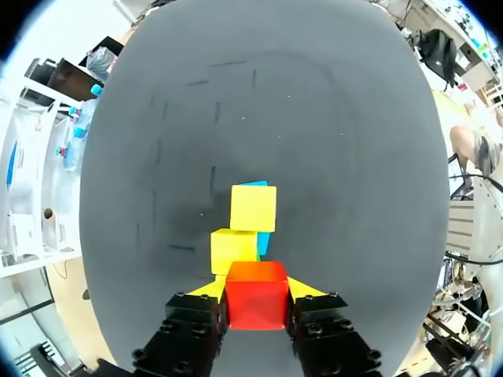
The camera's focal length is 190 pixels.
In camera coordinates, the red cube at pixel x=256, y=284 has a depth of 0.090m.
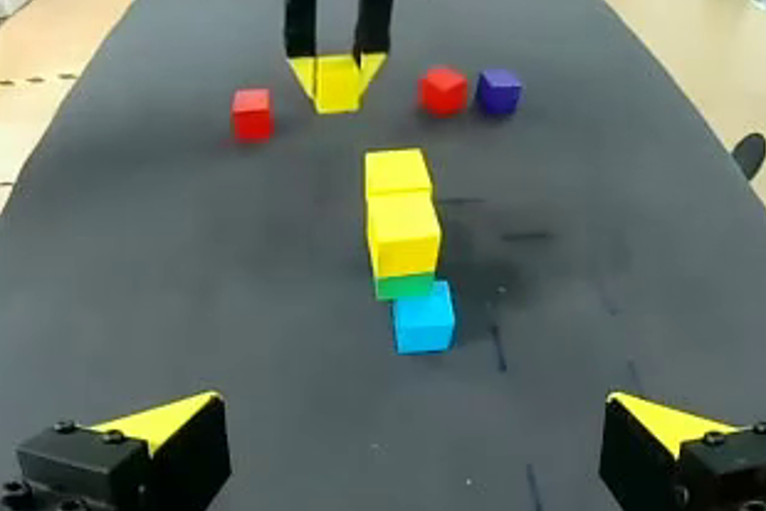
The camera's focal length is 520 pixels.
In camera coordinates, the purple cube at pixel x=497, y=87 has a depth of 0.450m.
